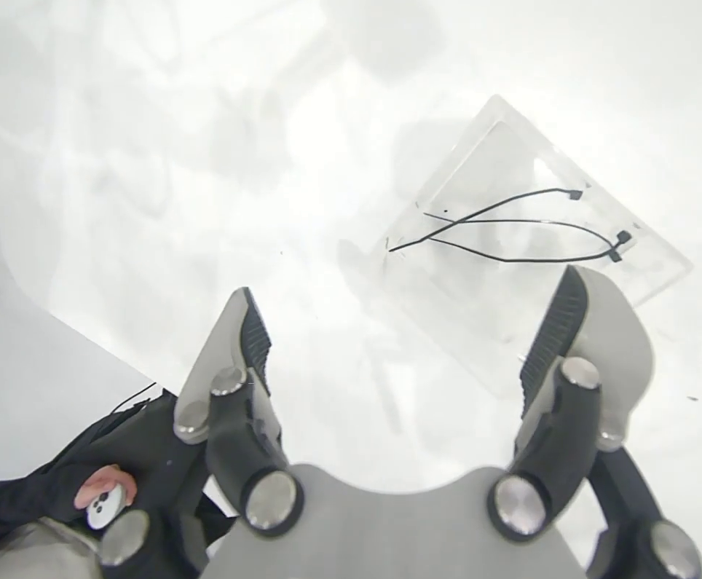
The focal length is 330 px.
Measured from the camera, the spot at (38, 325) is 189cm away.
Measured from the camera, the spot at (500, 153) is 15cm away.
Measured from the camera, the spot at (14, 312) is 192cm away.
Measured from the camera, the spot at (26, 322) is 192cm away.
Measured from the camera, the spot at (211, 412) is 9cm away.
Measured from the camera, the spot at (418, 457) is 23cm away.
